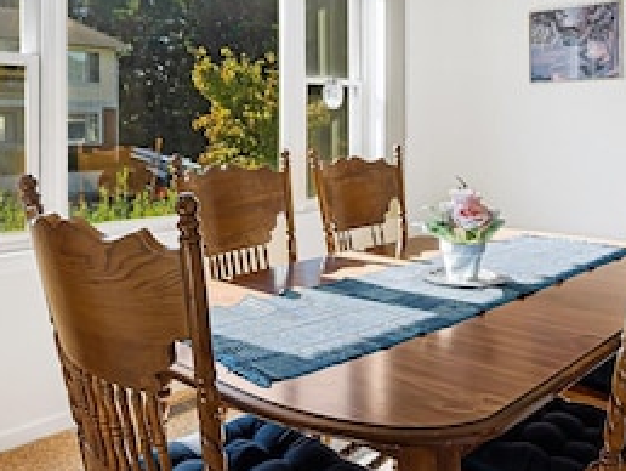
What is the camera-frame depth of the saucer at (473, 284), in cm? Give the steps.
Edge pixels: (424, 279), (507, 279)
Real span across the view ≈ 24.0 cm
Apparent span = 507 - 424 = 83 px
Focal length ≈ 730 px
Distance from the camera = focal length * real span / apparent span = 730 * 24.0 / 83 = 211.1 cm
